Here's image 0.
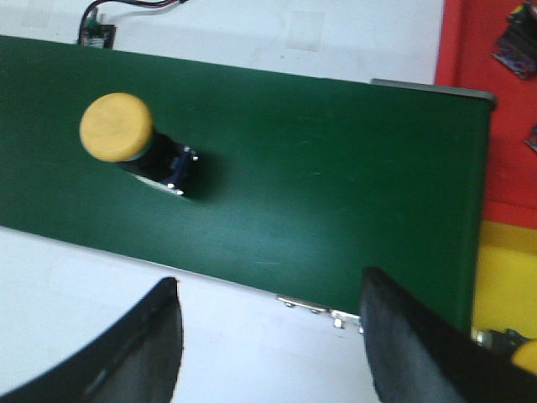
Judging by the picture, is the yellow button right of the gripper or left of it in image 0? left
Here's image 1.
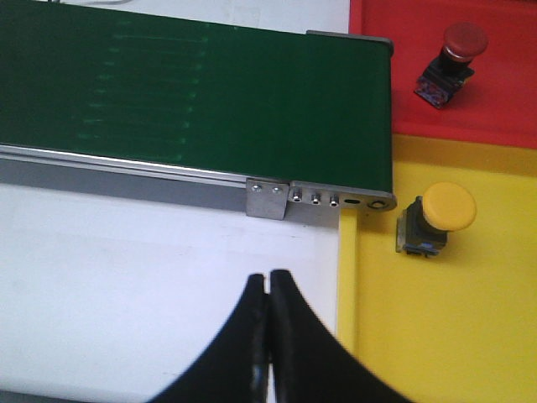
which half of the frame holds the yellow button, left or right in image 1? right
